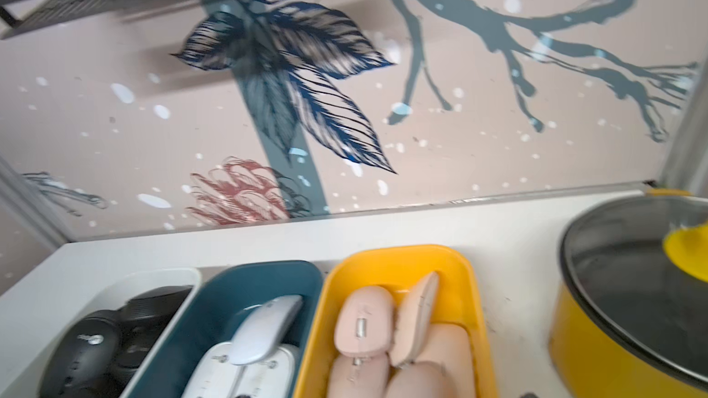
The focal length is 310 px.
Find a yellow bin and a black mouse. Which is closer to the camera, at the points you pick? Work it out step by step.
Yellow bin: at (394, 267), depth: about 37.9 cm
Black mouse: at (89, 345), depth: about 33.5 cm
Depths: 33.5 < 37.9
Answer: black mouse
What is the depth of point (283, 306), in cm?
37.0
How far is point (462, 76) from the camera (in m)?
0.449
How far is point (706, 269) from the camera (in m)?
0.193
